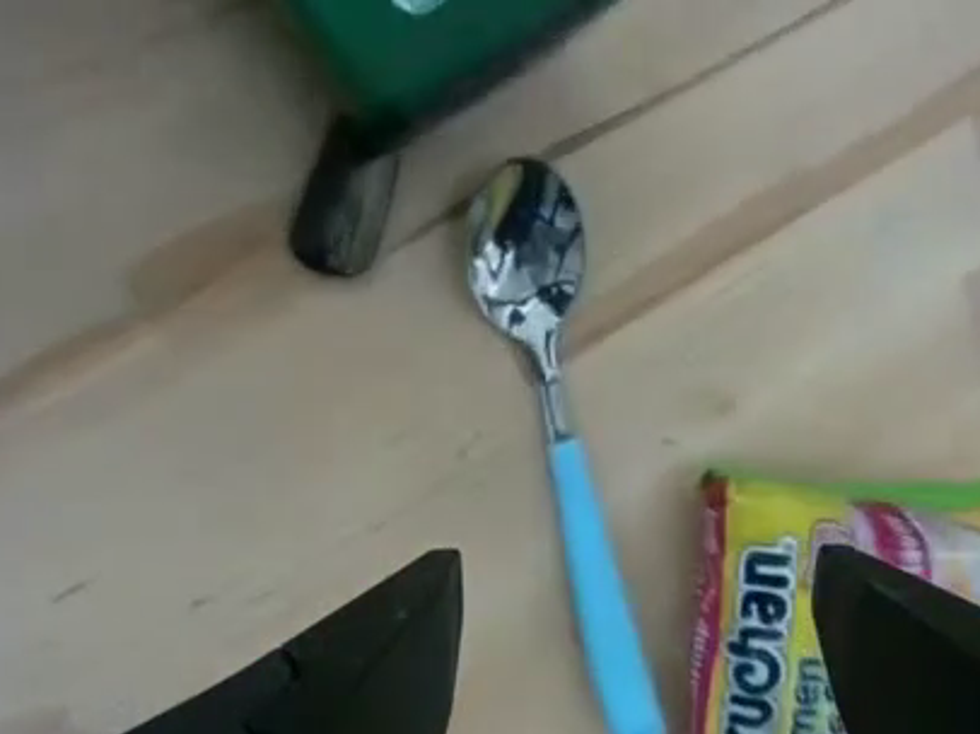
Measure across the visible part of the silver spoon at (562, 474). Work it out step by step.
True size ≈ 13.7 cm
Edges: (511, 163), (599, 696)
Size in the image = sqrt((599 - 511)^2 + (696 - 163)^2) = 540 px
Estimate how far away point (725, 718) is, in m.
0.206
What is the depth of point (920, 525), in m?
0.206
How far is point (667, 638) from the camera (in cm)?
22.7
